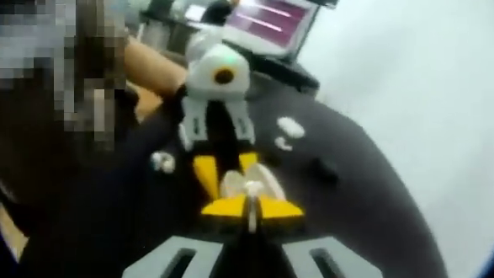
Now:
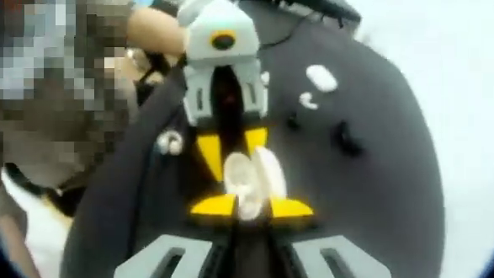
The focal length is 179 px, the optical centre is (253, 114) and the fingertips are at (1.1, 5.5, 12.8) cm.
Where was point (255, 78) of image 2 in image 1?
[244, 115]
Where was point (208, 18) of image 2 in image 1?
[217, 53]
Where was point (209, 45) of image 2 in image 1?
[212, 78]
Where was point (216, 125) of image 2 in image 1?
[211, 149]
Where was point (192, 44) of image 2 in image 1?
[197, 75]
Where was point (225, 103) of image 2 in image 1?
[214, 135]
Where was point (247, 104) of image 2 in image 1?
[239, 133]
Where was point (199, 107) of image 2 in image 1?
[196, 132]
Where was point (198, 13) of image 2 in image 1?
[205, 50]
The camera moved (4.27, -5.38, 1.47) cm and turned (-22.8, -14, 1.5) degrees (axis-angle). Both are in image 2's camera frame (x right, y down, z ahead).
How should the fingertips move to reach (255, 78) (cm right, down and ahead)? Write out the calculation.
In image 1: (244, 115)
Lens distortion: small
Corrected for the turn = (244, 115) rotated by (22.8, 14, -1.5) degrees = (289, 38)
Parallax in y = 38 − 78 = -40 px
Pixels from centre = 38 − 114 = -76 px
Depth = (focal length × move down − pixels from centre × move ahead) ÷ parallax = (179 × (-5.38) − (-76) × 1.47) ÷ (-40) = (-963.02 − (-111.72)) ÷ (-40) = -851.3 ÷ (-40) = 21.3 cm
Right of the camera = (x − centre x) × depth ÷ focal length = (255 − 253) × 21.3 ÷ 179 = 0.2 cm
Down from the camera = (y − centre y) × depth ÷ focal length = (78 − 114) × 21.3 ÷ 179 = -4.3 cm
From the fingertips = (right, down, depth) − fingertips = (0.2, -4.3, 21.3) − (1.1, 5.5, 12.8) = (-0.9, -9.8, 8.5) cm
Between the fingers? no
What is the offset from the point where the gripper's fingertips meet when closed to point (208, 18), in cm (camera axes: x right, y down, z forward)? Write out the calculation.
In image 1: (217, 53)
Lens distortion: too large to triangulate
Estimated depth ≈ 14.1 cm
Right of the camera ≈ -4.1 cm
Down from the camera ≈ -8.8 cm
From the fingertips = (right, down, depth) − fingertips = (-4.1, -8.8, 14.1) − (1.1, 5.5, 12.8) = (-5.2, -14.3, 1.3) cm
Between the fingers? no
